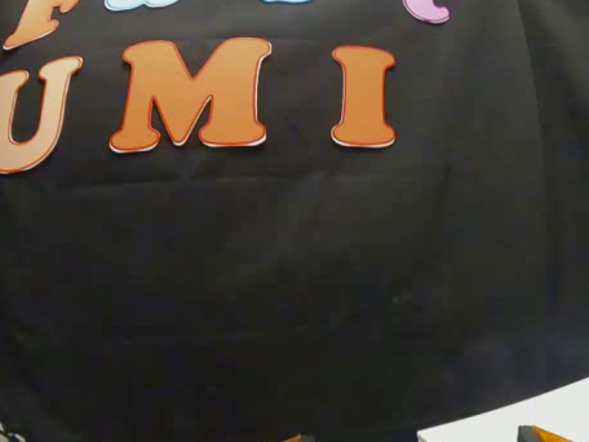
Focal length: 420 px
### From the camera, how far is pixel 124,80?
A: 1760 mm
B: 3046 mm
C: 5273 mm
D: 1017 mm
D

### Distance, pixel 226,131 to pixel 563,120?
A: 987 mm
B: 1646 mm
A

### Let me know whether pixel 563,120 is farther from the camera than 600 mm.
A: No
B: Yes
B

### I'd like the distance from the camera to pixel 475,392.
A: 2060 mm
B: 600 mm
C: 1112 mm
C

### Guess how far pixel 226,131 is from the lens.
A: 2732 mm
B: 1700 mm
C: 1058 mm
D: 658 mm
C

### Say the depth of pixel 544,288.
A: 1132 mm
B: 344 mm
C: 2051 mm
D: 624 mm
A

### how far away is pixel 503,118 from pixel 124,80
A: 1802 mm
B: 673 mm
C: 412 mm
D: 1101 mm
D

